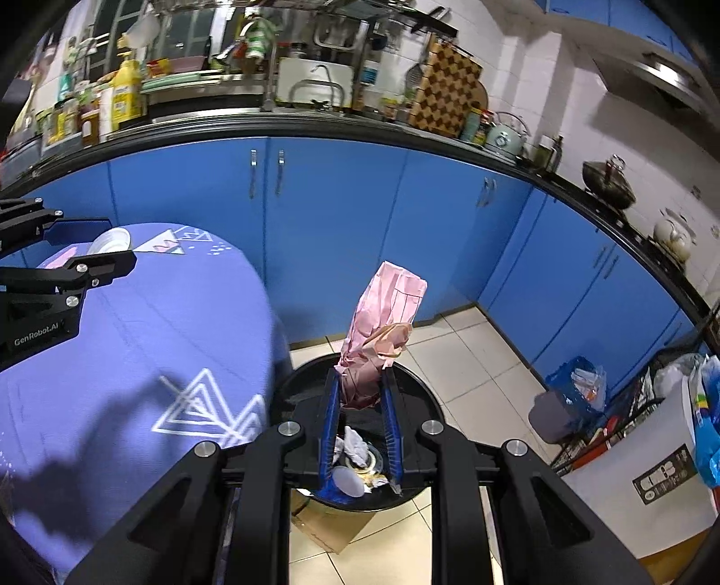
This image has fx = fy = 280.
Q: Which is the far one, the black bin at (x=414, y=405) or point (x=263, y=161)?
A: point (x=263, y=161)
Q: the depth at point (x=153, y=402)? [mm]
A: 196
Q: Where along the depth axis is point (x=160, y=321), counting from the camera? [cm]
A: 26.7
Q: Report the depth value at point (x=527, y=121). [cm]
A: 107.8
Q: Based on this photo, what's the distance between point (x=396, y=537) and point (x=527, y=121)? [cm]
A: 194.5
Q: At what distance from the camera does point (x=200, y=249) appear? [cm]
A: 38.6
